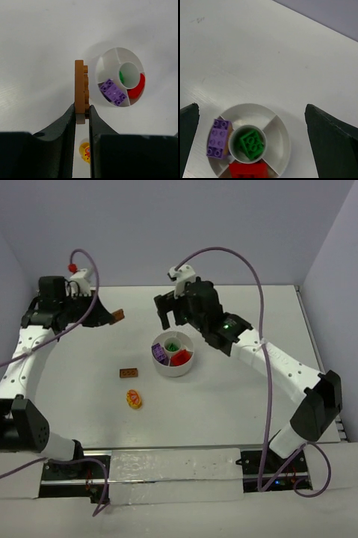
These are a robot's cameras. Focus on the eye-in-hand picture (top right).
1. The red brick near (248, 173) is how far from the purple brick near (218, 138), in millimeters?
It comes to 76 millimeters.
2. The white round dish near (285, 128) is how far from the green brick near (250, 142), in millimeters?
It comes to 68 millimeters.
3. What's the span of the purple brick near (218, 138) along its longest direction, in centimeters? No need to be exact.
6 centimeters or so.
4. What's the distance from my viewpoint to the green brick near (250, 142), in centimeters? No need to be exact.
34 centimeters from the camera.
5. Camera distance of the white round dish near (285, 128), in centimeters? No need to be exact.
The camera is 34 centimeters from the white round dish near (285, 128).
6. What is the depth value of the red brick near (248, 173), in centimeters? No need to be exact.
Somewhere near 29 centimeters.
